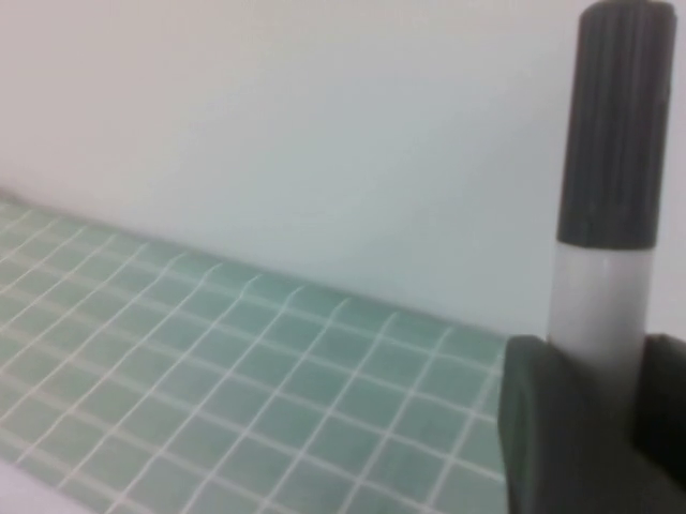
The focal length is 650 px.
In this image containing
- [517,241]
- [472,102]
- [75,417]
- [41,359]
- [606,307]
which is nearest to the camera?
[606,307]

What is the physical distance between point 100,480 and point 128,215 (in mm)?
311

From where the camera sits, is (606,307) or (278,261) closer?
(606,307)

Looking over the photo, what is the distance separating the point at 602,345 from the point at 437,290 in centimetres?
39.7

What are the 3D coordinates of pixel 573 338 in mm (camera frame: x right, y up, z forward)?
(39, -12, 106)

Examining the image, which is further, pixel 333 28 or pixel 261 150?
pixel 261 150

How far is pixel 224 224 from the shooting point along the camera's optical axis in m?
0.595

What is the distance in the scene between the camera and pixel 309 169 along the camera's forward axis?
0.491m

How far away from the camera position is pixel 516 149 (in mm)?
386

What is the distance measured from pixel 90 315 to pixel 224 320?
5.14 inches

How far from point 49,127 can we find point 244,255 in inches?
9.60

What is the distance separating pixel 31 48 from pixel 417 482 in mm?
499

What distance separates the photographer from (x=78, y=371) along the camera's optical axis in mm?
535

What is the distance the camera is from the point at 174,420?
47.8cm

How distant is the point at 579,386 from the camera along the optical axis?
0.308 ft

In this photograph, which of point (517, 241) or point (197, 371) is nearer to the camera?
point (517, 241)

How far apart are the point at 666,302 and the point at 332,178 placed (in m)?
0.237

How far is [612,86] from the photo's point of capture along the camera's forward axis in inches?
3.86

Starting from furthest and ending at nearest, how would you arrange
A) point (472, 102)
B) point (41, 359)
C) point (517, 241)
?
point (41, 359) > point (517, 241) > point (472, 102)

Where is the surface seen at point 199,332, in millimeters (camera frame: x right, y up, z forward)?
(-114, -58, 548)

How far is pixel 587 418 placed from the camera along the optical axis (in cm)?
8.4

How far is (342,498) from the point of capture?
40.8 cm

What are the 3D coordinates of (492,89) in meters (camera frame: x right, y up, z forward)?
(0.090, 0.099, 0.370)
